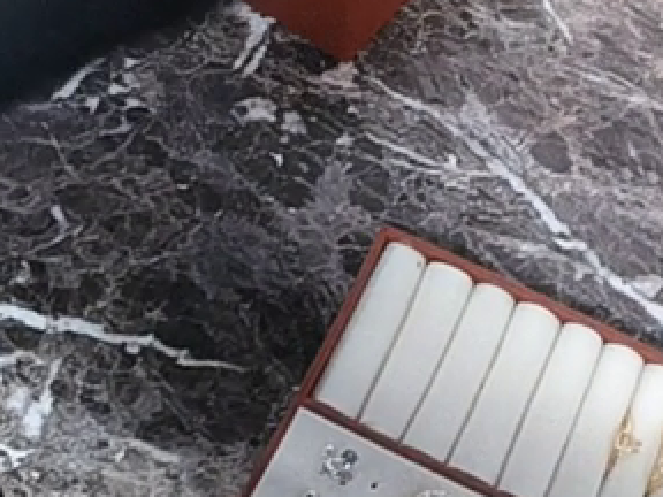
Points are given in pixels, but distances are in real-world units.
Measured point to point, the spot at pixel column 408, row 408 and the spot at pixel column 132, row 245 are 11.0cm apart.
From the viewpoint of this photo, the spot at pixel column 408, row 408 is 22.7cm away.
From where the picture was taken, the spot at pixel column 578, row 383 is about 23.0cm away.
